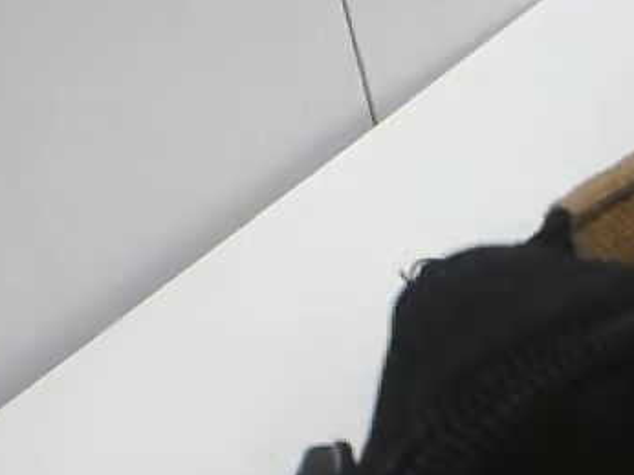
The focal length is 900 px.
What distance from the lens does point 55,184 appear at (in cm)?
46.2

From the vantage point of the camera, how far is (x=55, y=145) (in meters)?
0.457

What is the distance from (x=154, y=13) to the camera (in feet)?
1.559

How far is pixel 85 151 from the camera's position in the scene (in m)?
0.468
